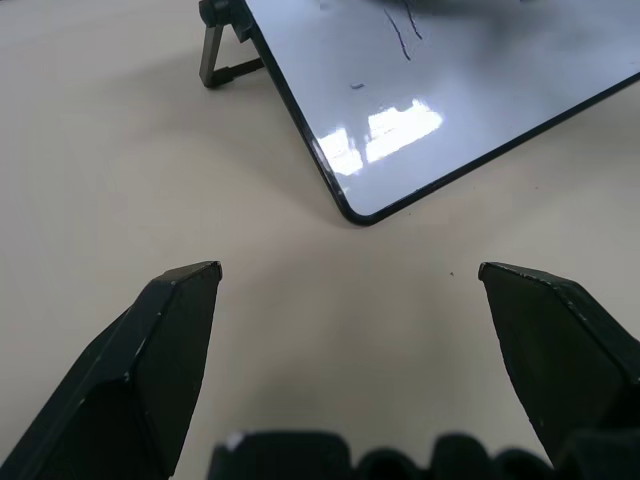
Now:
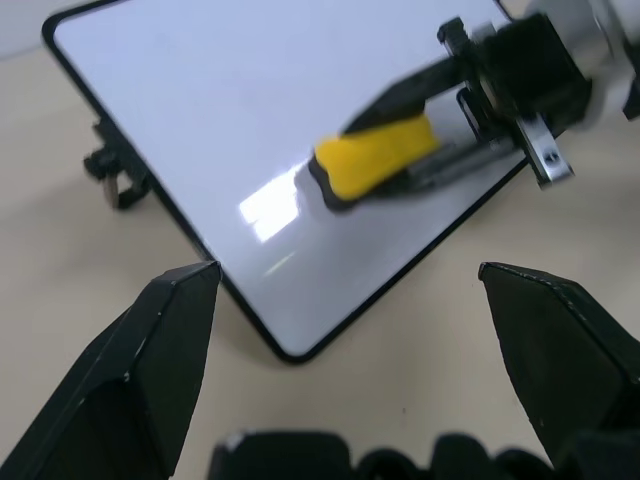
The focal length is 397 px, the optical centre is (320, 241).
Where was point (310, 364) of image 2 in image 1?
[372, 234]
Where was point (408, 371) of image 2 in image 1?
[465, 253]
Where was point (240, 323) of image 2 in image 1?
[311, 192]
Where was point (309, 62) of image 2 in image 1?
out of view
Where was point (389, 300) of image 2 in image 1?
[454, 194]
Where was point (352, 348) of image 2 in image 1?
[413, 227]
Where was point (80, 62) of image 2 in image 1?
out of view
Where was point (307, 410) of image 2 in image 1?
[365, 269]
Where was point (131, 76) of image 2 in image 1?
out of view
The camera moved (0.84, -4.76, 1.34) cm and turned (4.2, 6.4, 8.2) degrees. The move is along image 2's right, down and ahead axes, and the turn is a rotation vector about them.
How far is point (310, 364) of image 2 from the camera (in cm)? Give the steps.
Same point in image 1: (372, 234)
Lens distortion: small
Without the rotation = (372, 234) rotated by (-4.2, -6.4, -8.2) degrees = (328, 259)
Parallax in y = 259 - 364 = -105 px
Pixels from centre = 259 - 241 = 18 px
Depth = (focal length × move down - pixels from centre × move ahead) / parallax = (397 × (-4.76) - 18 × 1.34) / (-105) = (-1889.72 - 24.12) / (-105) = -1913.84 / (-105) = 18.2 cm
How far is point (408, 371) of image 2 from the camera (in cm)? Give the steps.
Same point in image 1: (465, 253)
Lens distortion: small
Without the rotation = (465, 253) rotated by (-4.2, -6.4, -8.2) degrees = (419, 264)
Parallax in y = 264 - 371 = -107 px
Pixels from centre = 264 - 241 = 23 px
Depth = (focal length × move down - pixels from centre × move ahead) / parallax = (397 × (-4.76) - 23 × 1.34) / (-107) = (-1889.72 - 30.82) / (-107) = -1920.54 / (-107) = 17.9 cm
